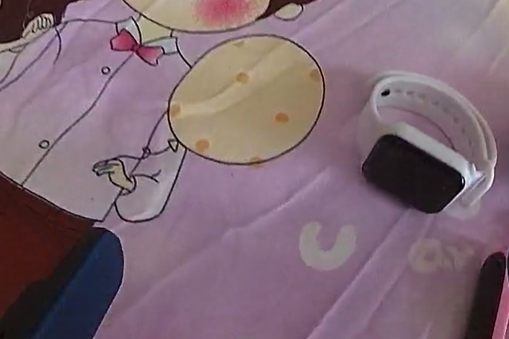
Question: From this view, does the watch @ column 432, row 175 appear wider than 0.03 metres?
Answer: yes

Question: Right or left: which way would the watch need to move to be horizontally centred in the frame?
Answer: left

